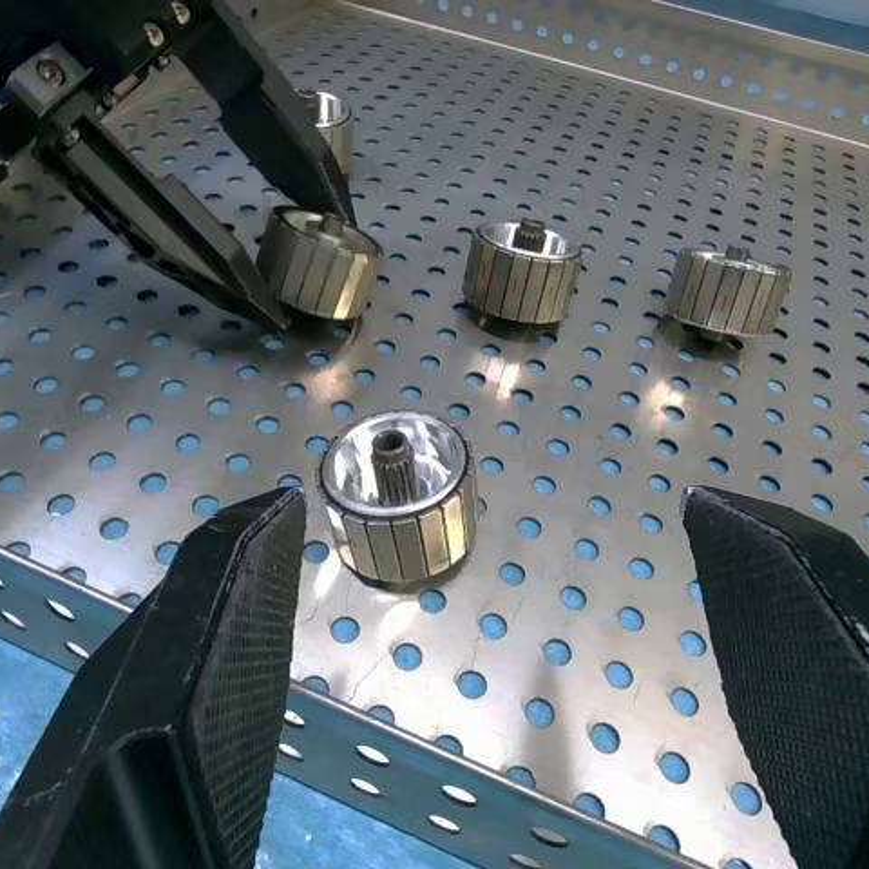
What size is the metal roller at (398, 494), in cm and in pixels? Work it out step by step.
Physical size: about 4.2 cm
Edges: (398, 411), (398, 582)
Size in the image = 582 - 411 = 171 px
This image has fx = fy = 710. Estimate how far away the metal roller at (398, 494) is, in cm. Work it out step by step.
Distance = focal length * physical size / size in the image = 710 * 4.2 / 171 = 17.4 cm
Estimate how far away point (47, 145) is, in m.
0.182
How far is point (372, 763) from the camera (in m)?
0.129
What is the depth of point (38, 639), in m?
0.145
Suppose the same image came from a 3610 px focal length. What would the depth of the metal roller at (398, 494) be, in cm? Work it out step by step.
Distance = focal length * physical size / size in the image = 3610 * 4.2 / 171 = 88.7 cm
